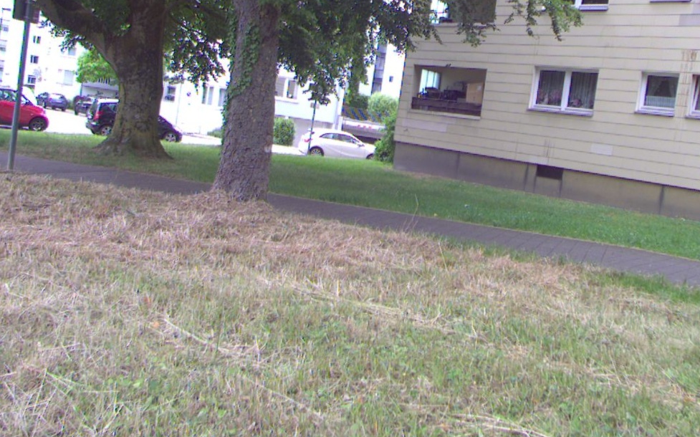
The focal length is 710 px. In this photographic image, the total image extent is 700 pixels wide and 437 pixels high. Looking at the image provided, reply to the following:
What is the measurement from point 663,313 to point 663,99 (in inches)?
485

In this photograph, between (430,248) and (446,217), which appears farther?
(446,217)

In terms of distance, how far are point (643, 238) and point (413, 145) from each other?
11.6 meters

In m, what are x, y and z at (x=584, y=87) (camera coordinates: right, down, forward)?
(6.27, -3.35, 18.28)

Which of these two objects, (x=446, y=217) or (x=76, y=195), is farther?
(x=446, y=217)

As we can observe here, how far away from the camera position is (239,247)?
6.27 meters

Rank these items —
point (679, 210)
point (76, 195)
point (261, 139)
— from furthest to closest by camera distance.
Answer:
point (679, 210) → point (76, 195) → point (261, 139)

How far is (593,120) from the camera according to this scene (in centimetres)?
1749

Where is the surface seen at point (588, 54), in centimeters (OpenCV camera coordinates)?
(616, -404, 1757)

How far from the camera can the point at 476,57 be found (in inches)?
794

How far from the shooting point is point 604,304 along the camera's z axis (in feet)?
19.1

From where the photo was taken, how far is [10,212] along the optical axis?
280 inches

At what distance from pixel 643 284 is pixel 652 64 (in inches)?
445

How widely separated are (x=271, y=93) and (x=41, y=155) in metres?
8.80

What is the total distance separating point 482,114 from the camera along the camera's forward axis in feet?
65.6

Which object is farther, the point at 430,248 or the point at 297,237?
the point at 430,248

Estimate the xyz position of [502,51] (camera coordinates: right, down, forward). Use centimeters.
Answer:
(435, -455, 1950)

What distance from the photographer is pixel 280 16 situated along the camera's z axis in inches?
307

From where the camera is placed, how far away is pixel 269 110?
796 centimetres

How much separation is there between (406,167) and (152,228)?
15.9 meters

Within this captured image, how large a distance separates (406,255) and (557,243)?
13.2ft

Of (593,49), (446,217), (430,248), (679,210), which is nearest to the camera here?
(430,248)

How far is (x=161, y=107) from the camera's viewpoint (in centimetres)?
1615
